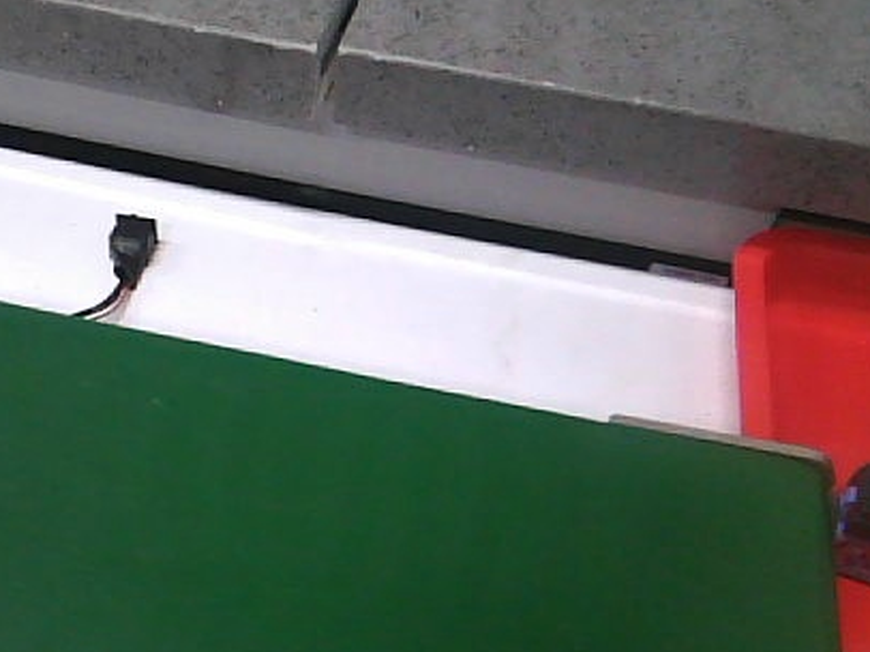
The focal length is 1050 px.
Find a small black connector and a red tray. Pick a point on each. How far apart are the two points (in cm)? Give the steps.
Small black connector: pixel (133, 243), depth ≈ 49.9 cm
Red tray: pixel (851, 324), depth ≈ 49.1 cm
Offset across the image ≈ 33.7 cm
Depth offset = 49.9 − 49.1 = 0.8 cm
Distance = √(offset across the image² + depth offset²) = √(33.7² + 0.8²) = 33.7 cm
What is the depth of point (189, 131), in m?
0.529
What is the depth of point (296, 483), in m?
0.350
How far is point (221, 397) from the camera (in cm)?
37.1
